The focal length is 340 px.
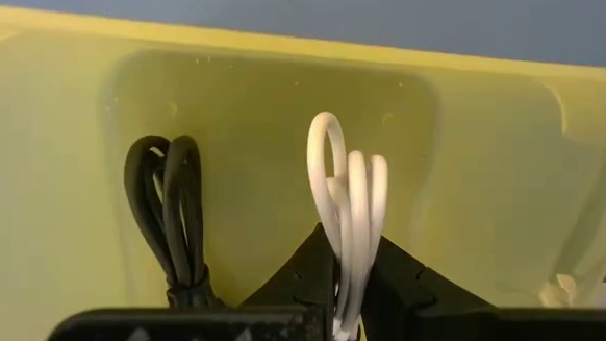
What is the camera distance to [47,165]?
11.0 centimetres

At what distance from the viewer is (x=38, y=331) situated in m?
0.135

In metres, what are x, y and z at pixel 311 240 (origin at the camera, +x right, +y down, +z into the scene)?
(0.002, 0.019, 0.090)

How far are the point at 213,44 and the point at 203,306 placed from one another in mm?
84

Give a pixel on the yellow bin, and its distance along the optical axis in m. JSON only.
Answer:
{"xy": [478, 155], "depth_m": 0.133}

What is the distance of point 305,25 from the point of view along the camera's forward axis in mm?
105

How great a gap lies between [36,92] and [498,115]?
0.510 ft

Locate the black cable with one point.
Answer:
(173, 222)

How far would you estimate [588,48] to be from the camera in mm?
122

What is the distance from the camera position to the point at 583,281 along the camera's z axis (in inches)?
6.95

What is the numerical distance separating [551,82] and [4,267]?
0.698ft

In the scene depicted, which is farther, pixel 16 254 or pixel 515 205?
pixel 515 205

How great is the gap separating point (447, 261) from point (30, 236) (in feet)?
0.545

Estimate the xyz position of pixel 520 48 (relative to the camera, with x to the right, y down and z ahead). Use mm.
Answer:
(78, -44, 118)

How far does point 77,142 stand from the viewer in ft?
0.356

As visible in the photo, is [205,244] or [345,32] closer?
[345,32]

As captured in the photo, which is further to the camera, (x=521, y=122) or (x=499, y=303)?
(x=499, y=303)

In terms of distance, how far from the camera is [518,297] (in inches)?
6.77

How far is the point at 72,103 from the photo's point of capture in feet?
0.339

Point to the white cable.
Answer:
[350,200]
